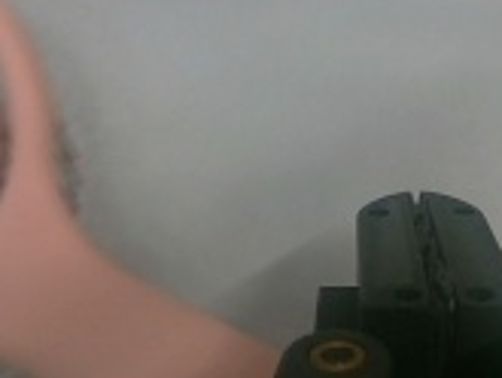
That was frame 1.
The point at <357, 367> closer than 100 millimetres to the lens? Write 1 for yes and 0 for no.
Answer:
1
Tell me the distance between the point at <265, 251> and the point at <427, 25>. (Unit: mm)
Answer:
66
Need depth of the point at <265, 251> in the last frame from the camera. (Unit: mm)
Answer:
128
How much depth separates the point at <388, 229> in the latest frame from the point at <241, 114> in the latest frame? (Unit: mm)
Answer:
51
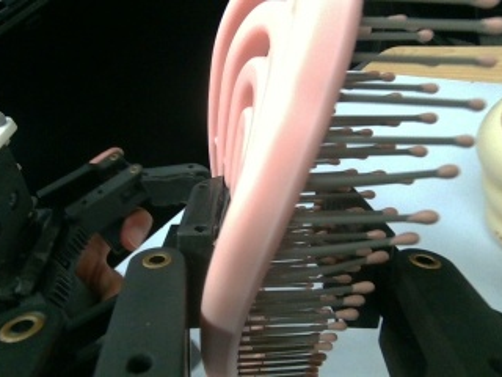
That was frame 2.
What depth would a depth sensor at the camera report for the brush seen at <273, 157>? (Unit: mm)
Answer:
50
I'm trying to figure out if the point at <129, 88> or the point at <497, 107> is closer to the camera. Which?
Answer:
point at <497, 107>
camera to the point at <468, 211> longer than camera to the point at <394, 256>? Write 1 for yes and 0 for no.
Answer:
1
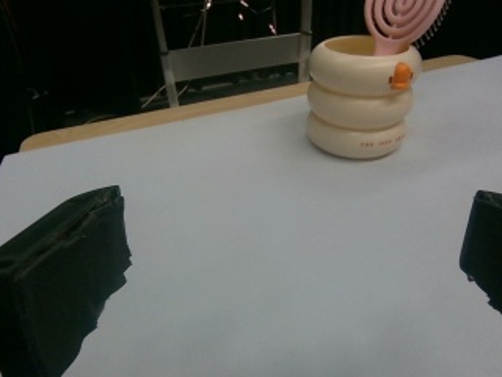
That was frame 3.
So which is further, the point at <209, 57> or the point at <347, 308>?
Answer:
point at <209, 57>
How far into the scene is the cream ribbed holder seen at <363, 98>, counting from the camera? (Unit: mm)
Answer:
299
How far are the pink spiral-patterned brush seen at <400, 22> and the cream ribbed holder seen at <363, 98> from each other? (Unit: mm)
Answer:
67
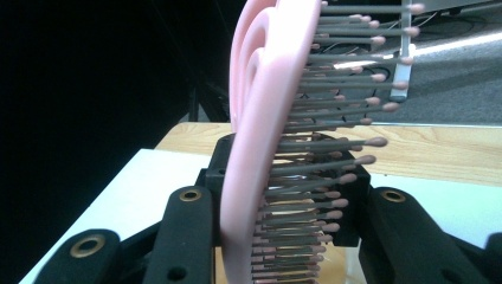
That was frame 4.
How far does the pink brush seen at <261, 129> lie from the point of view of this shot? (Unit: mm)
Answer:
56
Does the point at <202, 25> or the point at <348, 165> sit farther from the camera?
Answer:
point at <202, 25>
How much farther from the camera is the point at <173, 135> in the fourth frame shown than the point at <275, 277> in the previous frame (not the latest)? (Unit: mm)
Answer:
275
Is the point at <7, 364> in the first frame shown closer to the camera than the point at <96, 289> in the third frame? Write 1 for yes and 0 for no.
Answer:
0
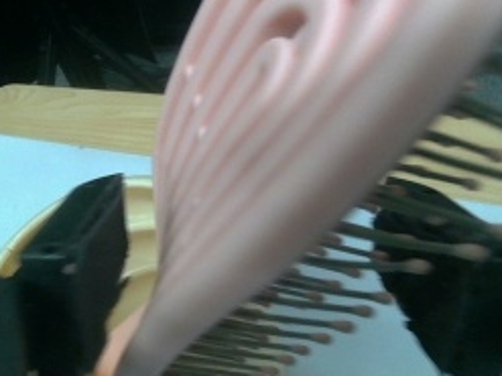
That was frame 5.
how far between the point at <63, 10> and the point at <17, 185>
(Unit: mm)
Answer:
1083
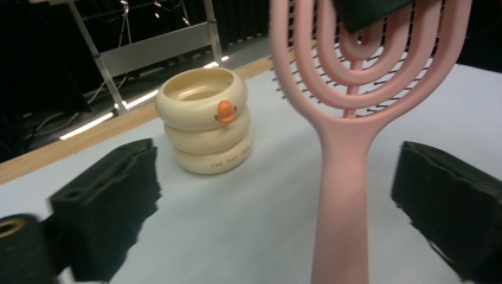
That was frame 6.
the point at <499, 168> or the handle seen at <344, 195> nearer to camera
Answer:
handle seen at <344, 195>
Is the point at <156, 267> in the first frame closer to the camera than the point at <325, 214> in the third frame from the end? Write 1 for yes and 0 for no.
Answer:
0
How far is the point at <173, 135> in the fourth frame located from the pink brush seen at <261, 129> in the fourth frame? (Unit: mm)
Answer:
471
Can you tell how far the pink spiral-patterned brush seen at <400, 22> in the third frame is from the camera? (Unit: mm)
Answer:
281
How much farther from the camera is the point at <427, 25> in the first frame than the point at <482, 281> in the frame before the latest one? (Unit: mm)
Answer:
75
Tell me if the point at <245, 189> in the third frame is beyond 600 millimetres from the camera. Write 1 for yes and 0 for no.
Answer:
0
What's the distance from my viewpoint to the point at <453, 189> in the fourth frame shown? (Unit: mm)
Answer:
226
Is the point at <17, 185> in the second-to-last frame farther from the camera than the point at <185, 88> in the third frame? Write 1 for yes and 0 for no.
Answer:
0
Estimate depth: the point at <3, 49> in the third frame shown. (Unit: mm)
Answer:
1129
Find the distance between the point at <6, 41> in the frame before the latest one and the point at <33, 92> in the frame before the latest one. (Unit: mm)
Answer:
903
